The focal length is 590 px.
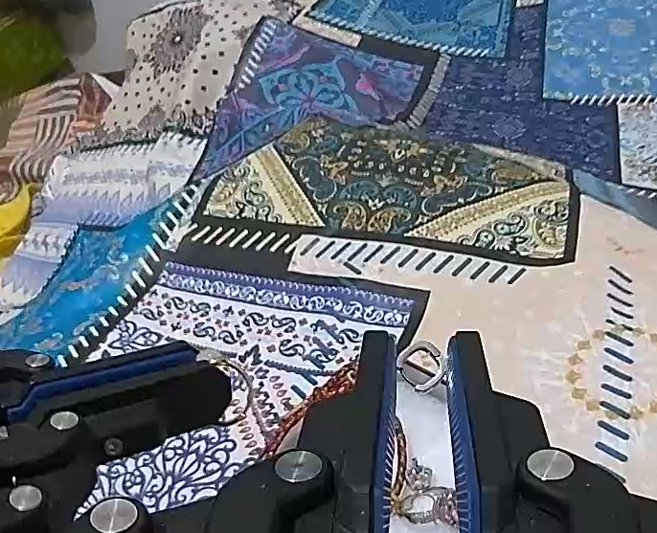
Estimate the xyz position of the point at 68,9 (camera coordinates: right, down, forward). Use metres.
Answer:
(-0.833, -0.764, 1.588)

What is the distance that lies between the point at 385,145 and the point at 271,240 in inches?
4.23

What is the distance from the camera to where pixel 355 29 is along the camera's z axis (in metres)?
0.695

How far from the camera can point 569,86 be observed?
23.04 inches

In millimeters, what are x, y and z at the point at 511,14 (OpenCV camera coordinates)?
(229, -319, 679)

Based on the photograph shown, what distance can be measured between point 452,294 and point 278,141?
185 mm

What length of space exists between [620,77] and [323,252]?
1.411 ft

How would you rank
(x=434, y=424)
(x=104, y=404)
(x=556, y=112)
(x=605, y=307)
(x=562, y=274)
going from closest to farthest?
(x=104, y=404)
(x=434, y=424)
(x=605, y=307)
(x=562, y=274)
(x=556, y=112)

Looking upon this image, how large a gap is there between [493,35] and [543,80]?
0.113m

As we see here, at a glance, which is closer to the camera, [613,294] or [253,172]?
[613,294]

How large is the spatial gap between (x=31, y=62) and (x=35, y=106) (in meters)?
0.618

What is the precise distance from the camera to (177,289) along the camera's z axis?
36.2 centimetres

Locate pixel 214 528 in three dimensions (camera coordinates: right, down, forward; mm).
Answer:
(-16, 34, 71)

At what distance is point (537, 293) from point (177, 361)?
19.9 cm

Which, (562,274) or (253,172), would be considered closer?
(562,274)

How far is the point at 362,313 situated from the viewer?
1.035 feet

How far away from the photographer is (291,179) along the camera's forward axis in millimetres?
391

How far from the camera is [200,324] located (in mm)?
337

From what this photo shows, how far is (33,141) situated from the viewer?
1046 mm

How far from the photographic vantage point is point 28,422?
0.126 m

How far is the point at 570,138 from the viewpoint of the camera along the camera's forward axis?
1.771 ft

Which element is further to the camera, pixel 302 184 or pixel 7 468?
pixel 302 184

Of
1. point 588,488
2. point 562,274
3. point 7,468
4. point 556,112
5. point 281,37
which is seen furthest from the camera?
point 281,37
